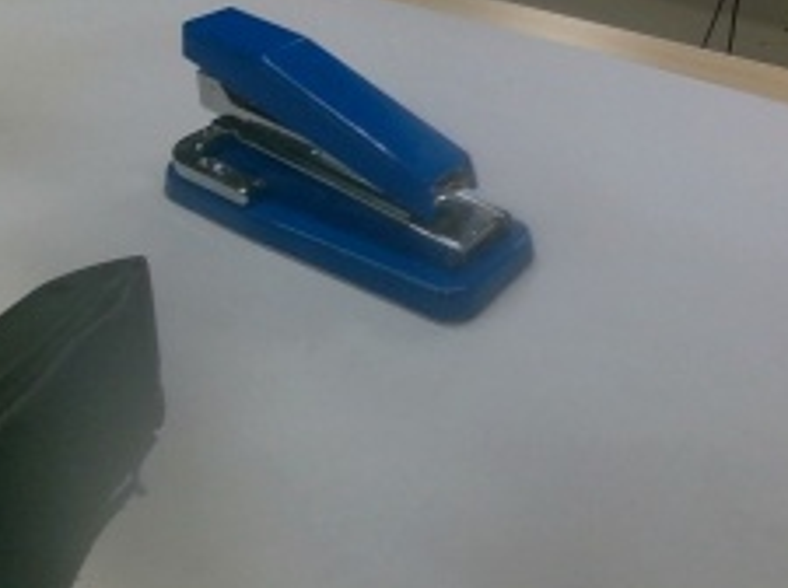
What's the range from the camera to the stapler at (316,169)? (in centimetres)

24.8 cm

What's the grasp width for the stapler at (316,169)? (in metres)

0.059 m

